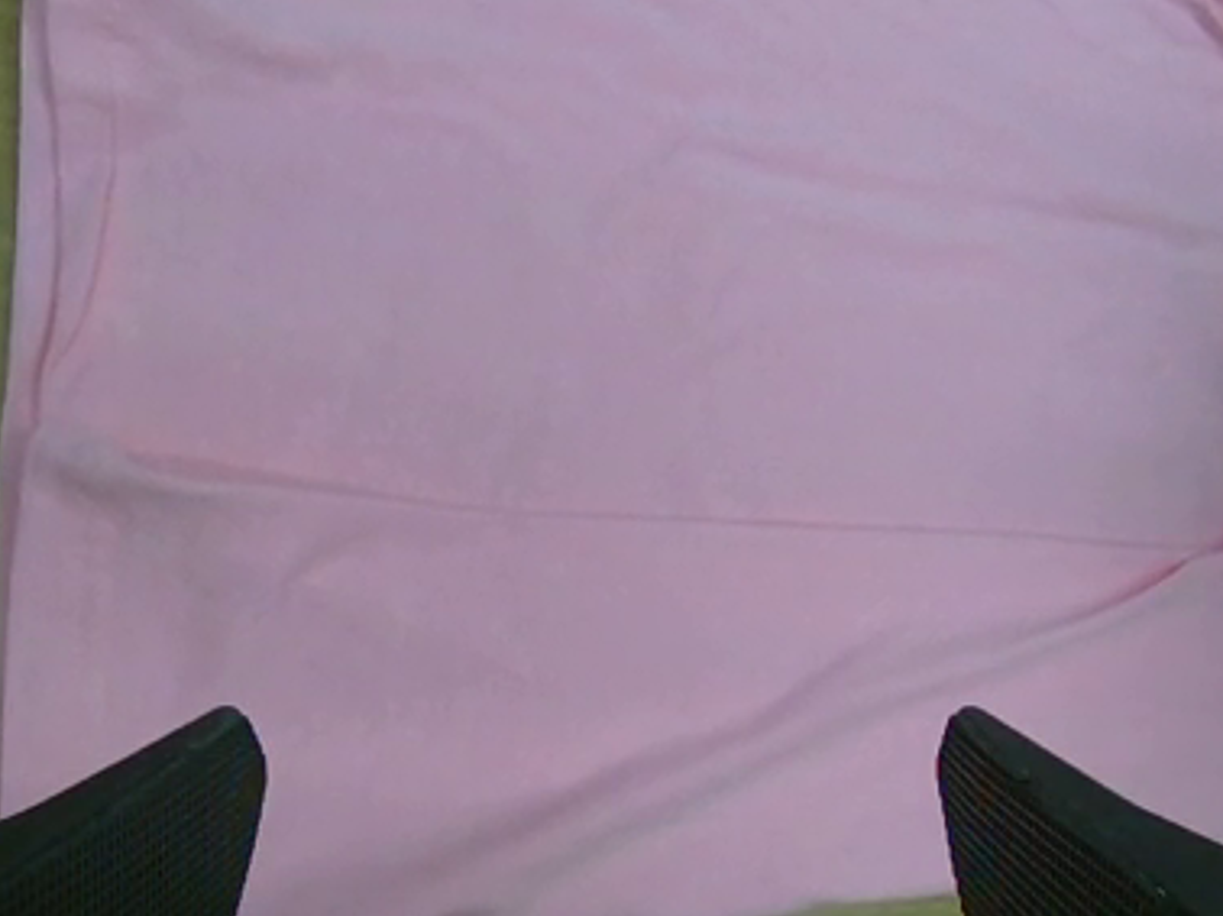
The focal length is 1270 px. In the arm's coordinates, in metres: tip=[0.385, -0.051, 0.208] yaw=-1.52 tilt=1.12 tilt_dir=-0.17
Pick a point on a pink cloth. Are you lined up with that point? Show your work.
Pink cloth: at (655, 315)
Going straight down, the gripper lands at: (308, 784)
Error right in the picture: about 0.093 m
Error up in the picture: about 0.139 m
Picture right, in the arm's axes = (cos(yaw), sin(yaw)) = (cos(-1.52), sin(-1.52)) = (0.051, -0.999)
Picture up, in the arm's axes = (-sin(yaw), cos(yaw)) = (0.999, 0.051)
Move = error right * picture right + error up * picture up = 0.093 * (0.051, -0.999) + 0.139 * (0.999, 0.051) = (0.144, -0.086) m
New position = tip + move = (0.385, -0.051) + (0.144, -0.086) = (0.529, -0.137) m
Distance to move = sqrt(0.144^2 + (-0.086)^2) = 0.168 m
Lined up (within 0.02 m)? 0.168 >= 0.02, so no
